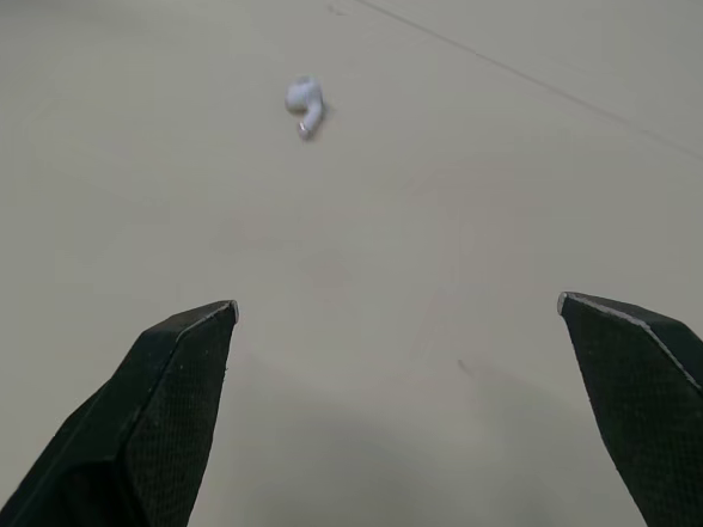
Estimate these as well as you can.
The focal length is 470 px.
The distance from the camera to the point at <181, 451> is 2.8 in.
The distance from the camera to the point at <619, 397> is 3.1 in.
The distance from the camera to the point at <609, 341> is 3.2 in.
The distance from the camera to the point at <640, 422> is 2.8 in.
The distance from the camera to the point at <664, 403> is 2.6 in.
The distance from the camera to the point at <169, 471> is 2.6 in.
